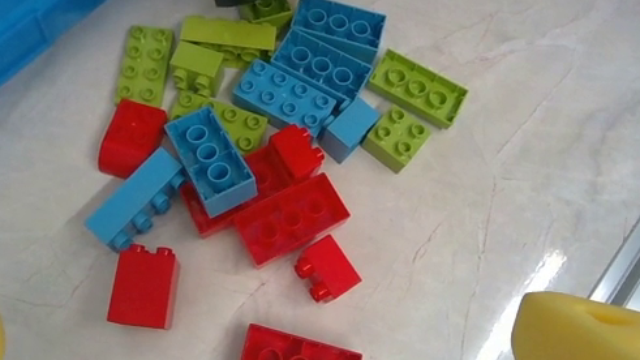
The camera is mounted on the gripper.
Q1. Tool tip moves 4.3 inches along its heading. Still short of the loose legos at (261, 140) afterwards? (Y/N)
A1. Y.

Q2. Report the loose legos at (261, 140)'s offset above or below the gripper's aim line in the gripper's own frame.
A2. Down: 3.5 inches.

